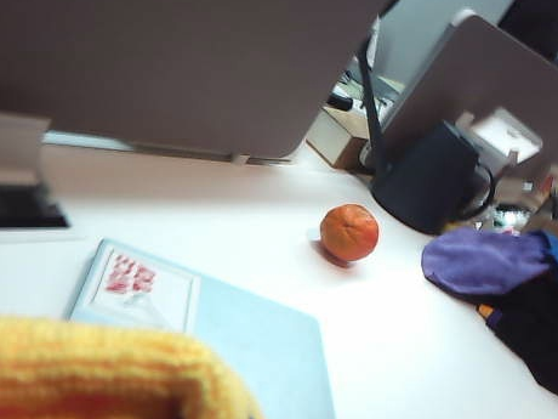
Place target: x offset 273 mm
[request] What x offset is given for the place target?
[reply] The x offset given for the place target is 273 mm.
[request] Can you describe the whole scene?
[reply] The view looks across a white tabletop with a light blue flat item and an orange fruit on it. Large grey panels stand behind them, and a dark vessel with a handle sits near purple and black cloth on the right. Something yellow and textured fills the lower left corner.
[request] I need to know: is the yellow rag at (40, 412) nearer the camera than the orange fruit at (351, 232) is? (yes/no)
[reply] Yes
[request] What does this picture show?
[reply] A white table holds a small orange fruit and a light blue flat item, with a dark kettle-like object, cloths and grey panels around them.
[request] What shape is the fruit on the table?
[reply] Round, slightly flattened
